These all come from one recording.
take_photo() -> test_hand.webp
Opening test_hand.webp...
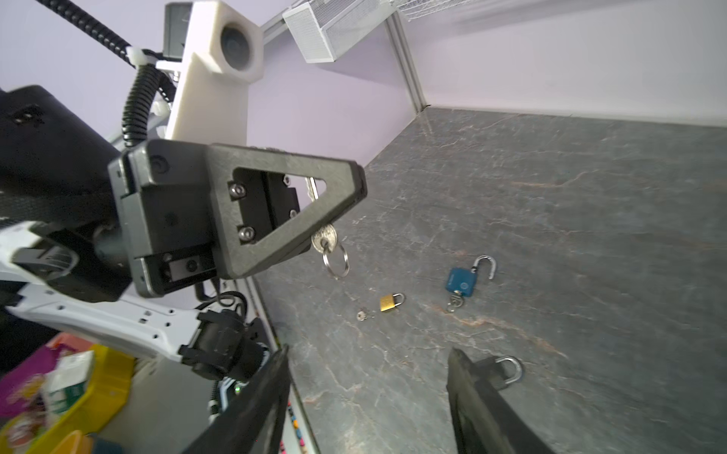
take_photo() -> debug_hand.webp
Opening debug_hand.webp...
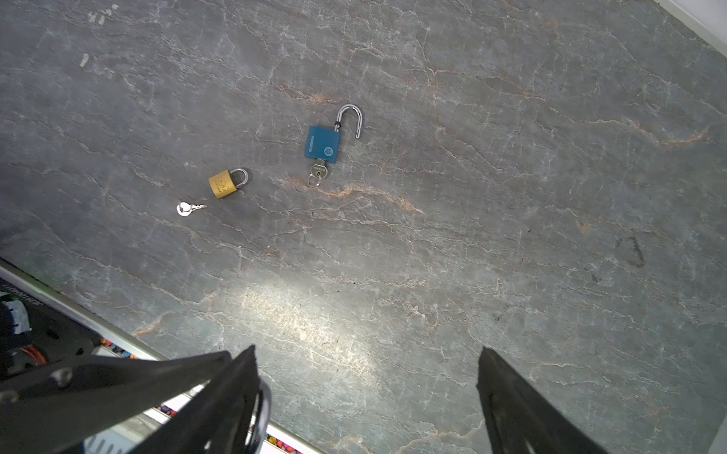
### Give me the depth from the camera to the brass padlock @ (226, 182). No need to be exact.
12 inches

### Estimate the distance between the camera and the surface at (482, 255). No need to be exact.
13 inches

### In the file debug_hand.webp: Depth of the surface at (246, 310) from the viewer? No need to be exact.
12 inches

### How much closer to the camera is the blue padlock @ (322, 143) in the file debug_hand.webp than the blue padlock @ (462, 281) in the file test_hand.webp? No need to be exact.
3 inches

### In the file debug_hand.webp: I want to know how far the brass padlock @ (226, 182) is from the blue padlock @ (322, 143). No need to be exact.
5 inches

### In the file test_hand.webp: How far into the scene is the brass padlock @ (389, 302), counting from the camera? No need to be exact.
17 inches

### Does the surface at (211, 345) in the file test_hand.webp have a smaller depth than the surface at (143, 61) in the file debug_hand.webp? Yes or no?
no

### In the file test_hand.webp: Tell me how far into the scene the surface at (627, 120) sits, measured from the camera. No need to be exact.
18 inches

